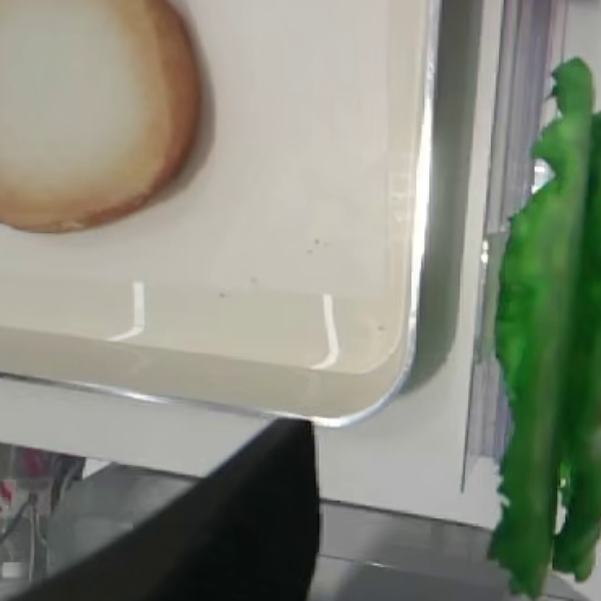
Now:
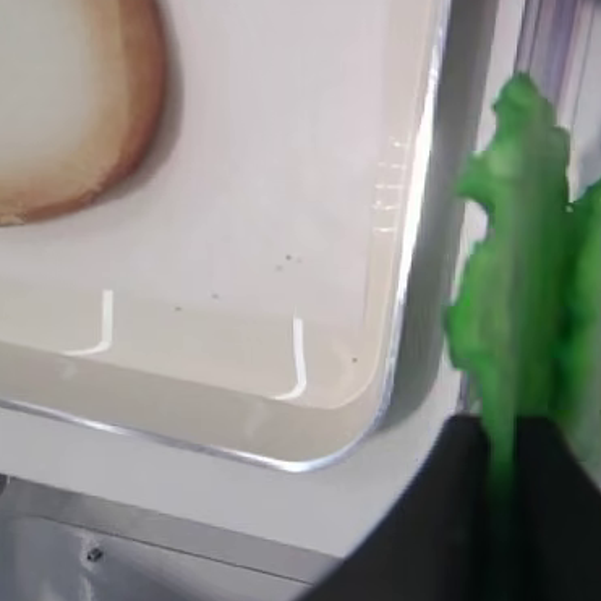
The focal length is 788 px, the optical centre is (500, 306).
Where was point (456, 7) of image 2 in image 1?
[445, 8]
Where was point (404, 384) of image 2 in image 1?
[426, 344]
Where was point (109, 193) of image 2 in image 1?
[157, 196]
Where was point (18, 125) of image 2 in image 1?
[75, 142]
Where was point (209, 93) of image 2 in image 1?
[237, 102]
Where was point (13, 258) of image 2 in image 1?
[76, 261]
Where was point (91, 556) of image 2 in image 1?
hidden
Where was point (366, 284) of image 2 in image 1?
[385, 260]
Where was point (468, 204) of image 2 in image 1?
[470, 182]
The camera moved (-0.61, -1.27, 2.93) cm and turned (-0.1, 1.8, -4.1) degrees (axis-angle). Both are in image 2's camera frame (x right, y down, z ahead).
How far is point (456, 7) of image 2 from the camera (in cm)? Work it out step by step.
Same point in image 1: (445, 8)
Lens distortion: small
With the camera's turn undone = (445, 8) rotated by (0.1, -1.8, 4.1) degrees = (442, 2)
Parallax in x = 442 - 456 = -14 px
Pixels from centre = 442 - 500 = -58 px
Depth = (focal length × move right - pixels from centre × move ahead) / parallax = (788 × (-0.61) - (-58) × 2.93) / (-14) = (-480.68 - (-169.94)) / (-14) = -310.74 / (-14) = 22.2 cm
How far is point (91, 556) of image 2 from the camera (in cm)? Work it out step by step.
Same point in image 1: hidden, so can't triangulate
Depth by eye ≈ 54.4 cm
